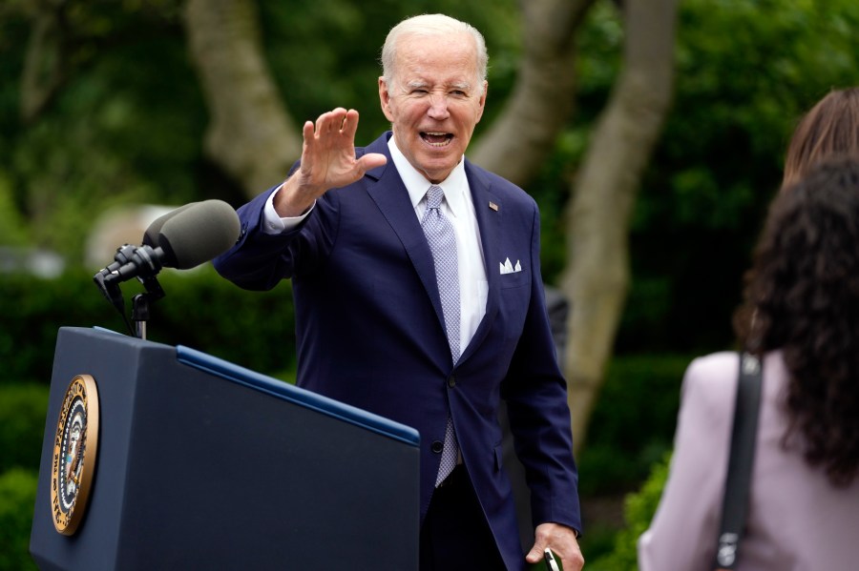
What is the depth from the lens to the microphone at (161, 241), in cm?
512.5
